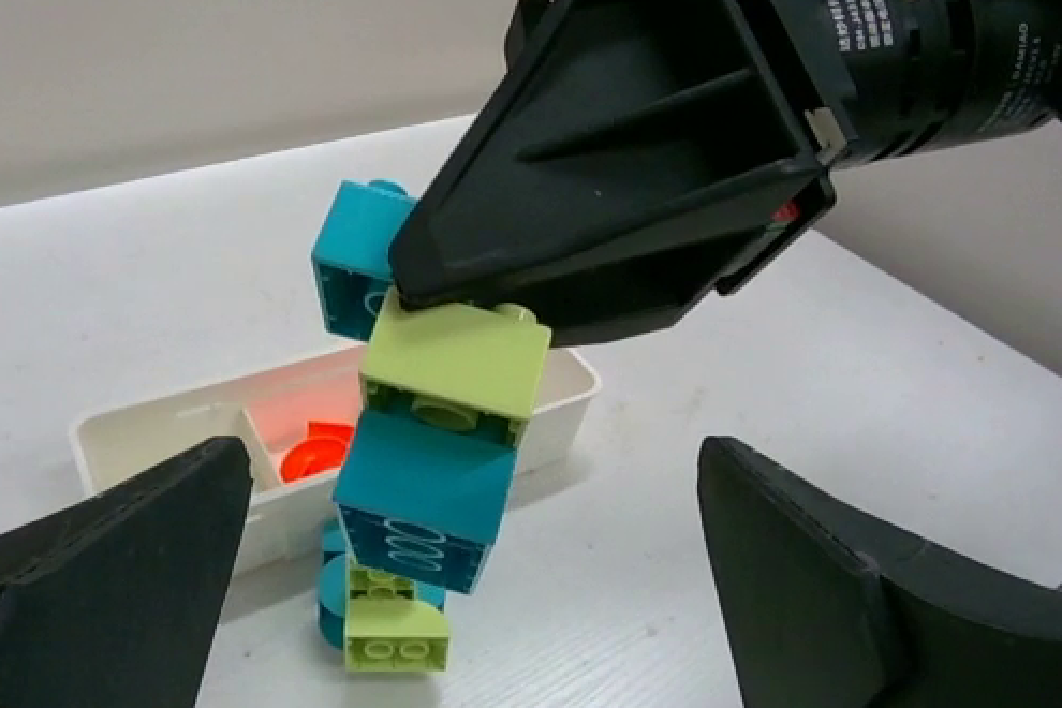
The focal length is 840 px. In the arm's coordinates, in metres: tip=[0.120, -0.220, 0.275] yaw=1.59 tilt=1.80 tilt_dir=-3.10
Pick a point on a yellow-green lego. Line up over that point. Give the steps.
Yellow-green lego: at (458, 365)
Where the gripper would land: (478, 510)
Offset right in the picture ≈ -0.006 m
Offset up in the picture ≈ 0.013 m
Picture right, in the arm's axes = (cos(yaw), sin(yaw)) = (cos(1.59), sin(1.59)) = (-0.019, 1.000)
Picture up, in the arm's axes = (-sin(yaw), cos(yaw)) = (-1.000, -0.019)
Move = offset right * picture right + offset up * picture up = -0.006 * (-0.019, 1.000) + 0.013 * (-1.000, -0.019) = (-0.013, -0.006) m
Target = tip + move = (0.120, -0.220) + (-0.013, -0.006) = (0.107, -0.226) m
Distance to move = sqrt((-0.013)^2 + (-0.006)^2) = 0.014 m
Already lined up (within 0.02 m)? 0.014 < 0.02, so yes
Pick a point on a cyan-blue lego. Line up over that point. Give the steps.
Cyan-blue lego: at (367, 215)
Where the gripper would land: (478, 510)
Offset right in the picture ≈ -0.025 m
Offset up in the picture ≈ 0.037 m
Picture right, in the arm's axes = (cos(yaw), sin(yaw)) = (cos(1.59), sin(1.59)) = (-0.019, 1.000)
Picture up, in the arm's axes = (-sin(yaw), cos(yaw)) = (-1.000, -0.019)
Move = offset right * picture right + offset up * picture up = -0.025 * (-0.019, 1.000) + 0.037 * (-1.000, -0.019) = (-0.037, -0.026) m
Target = tip + move = (0.120, -0.220) + (-0.037, -0.026) = (0.083, -0.246) m
Distance to move = sqrt((-0.037)^2 + (-0.026)^2) = 0.045 m
Already lined up (within 0.02 m)? 0.045 >= 0.02, so no
